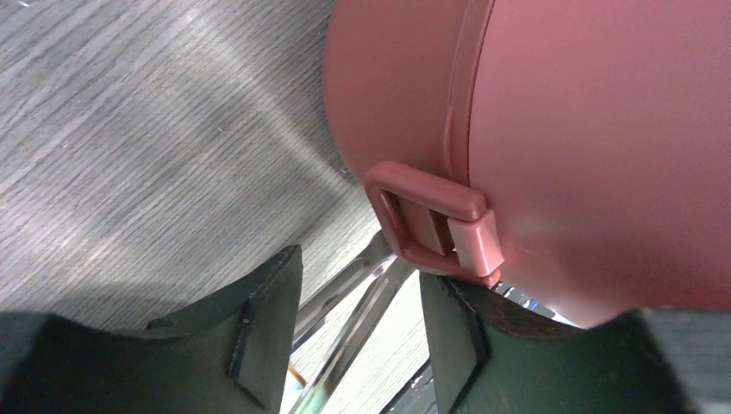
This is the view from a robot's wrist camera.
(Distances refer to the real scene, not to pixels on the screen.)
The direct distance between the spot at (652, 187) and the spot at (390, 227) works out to 64 millimetres.
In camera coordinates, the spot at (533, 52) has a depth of 73 millimetres.
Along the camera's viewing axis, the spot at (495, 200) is 90 millimetres out.
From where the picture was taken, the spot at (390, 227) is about 113 millimetres away.
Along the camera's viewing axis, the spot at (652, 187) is 67 millimetres out.
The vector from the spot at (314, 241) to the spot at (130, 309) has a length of 87 millimetres.
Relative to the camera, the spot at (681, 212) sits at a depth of 65 millimetres.
